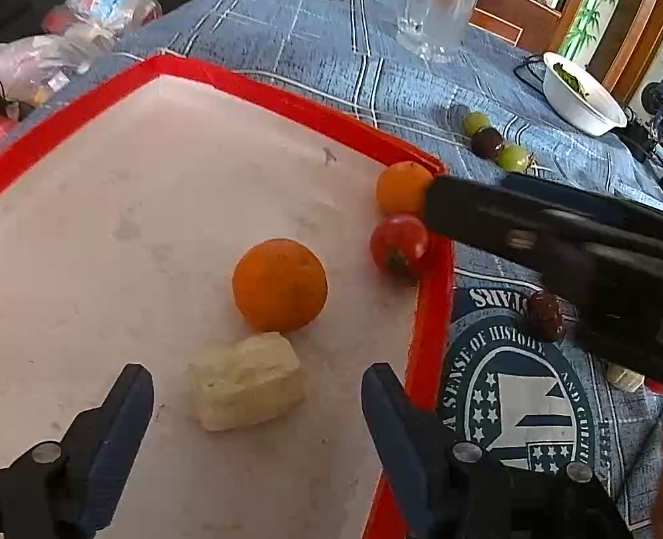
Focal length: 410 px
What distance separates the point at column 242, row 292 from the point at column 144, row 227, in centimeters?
I'd say 6.5 cm.
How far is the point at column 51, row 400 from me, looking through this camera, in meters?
Around 0.113 m.
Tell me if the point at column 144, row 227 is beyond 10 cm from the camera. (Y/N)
Y
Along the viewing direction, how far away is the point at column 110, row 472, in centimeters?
7.0 cm.
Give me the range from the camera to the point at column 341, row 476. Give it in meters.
About 0.137 m.
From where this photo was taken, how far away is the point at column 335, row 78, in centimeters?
Around 30.4 cm.
